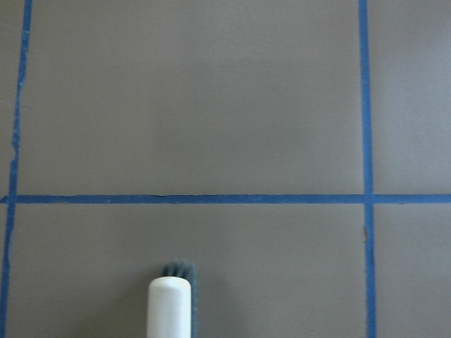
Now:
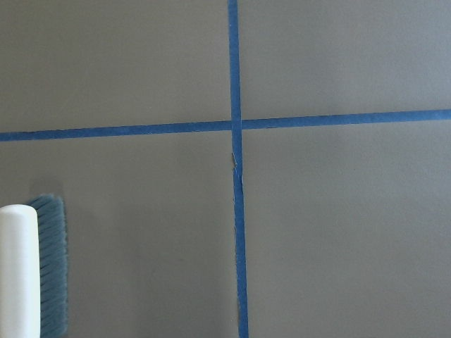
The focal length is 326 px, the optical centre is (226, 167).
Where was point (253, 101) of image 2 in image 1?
[385, 177]
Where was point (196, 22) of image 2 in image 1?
[329, 99]
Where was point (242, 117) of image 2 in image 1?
[374, 192]
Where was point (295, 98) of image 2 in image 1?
[425, 177]
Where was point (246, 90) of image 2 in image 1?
[378, 166]
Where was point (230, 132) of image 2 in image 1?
[361, 205]
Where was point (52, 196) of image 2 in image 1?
[185, 261]
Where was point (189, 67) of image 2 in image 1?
[323, 141]
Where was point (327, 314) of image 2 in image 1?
out of view
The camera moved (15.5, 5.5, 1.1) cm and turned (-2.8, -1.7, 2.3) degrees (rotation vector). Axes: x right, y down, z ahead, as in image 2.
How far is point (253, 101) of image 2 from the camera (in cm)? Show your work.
Match in image 1: (385, 177)
Lens distortion: small
Corrected for the turn = (385, 177) rotated by (2.8, 1.7, -2.3) degrees = (397, 154)
Parallax in x = 397 - 253 = 144 px
Pixels from centre = 397 - 226 = 171 px
Depth = (focal length * move right - pixels from centre * move ahead) / parallax = (326 * 15.5 - 171 * 1.1) / 144 = (5053 - 188.1) / 144 = 4864.9 / 144 = 33.8 cm
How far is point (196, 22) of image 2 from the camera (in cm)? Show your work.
Match in image 1: (329, 99)
Lens distortion: small
Corrected for the turn = (329, 99) rotated by (2.8, 1.7, -2.3) degrees = (338, 77)
Parallax in x = 338 - 196 = 142 px
Pixels from centre = 338 - 226 = 112 px
Depth = (focal length * move right - pixels from centre * move ahead) / parallax = (326 * 15.5 - 112 * 1.1) / 142 = (5053 - 123.2) / 142 = 4929.8 / 142 = 34.7 cm
